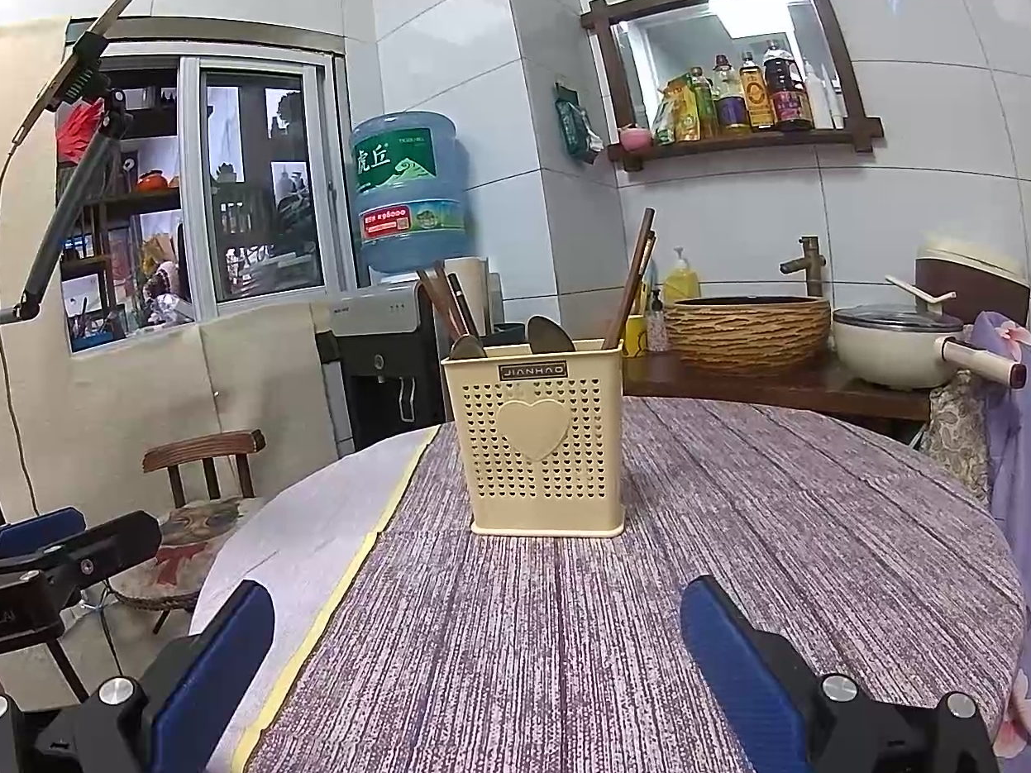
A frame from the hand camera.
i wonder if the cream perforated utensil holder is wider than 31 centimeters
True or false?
false

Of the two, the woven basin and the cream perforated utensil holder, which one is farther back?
the woven basin

